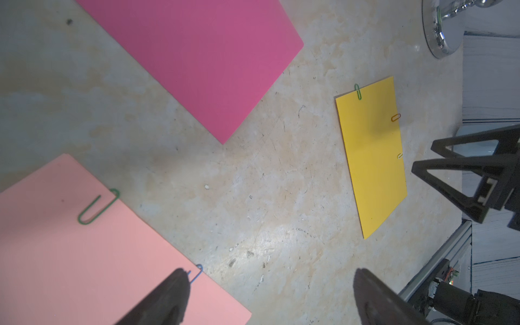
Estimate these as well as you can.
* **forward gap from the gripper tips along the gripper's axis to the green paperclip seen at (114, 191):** 2 in
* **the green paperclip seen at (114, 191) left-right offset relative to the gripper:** left: 4 in
